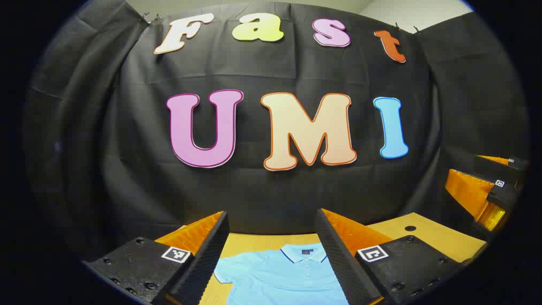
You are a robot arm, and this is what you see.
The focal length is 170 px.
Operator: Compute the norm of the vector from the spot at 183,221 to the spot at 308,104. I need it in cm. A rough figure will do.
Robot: 73
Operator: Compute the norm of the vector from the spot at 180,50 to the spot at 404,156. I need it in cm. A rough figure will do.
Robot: 117
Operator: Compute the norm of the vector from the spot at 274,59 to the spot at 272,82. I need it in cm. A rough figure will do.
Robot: 13
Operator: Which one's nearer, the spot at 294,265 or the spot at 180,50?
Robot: spot at 294,265
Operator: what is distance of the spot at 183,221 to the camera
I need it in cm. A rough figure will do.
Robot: 61
